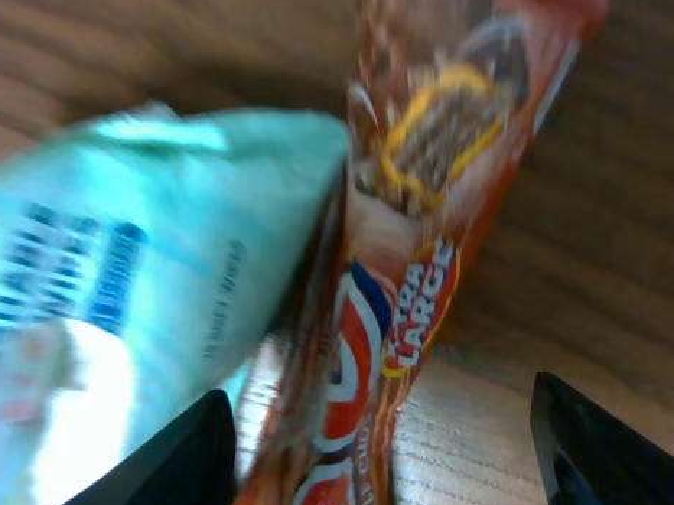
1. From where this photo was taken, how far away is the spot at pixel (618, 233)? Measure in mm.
It's 102 mm away.
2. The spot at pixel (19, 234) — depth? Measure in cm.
Approximately 8 cm.
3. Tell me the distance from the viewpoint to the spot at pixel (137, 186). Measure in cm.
Somewhere near 8 cm.
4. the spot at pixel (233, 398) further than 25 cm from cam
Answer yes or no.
no
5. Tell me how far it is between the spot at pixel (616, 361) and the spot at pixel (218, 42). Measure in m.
Approximately 0.12 m.
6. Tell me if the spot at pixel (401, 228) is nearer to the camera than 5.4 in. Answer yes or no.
yes
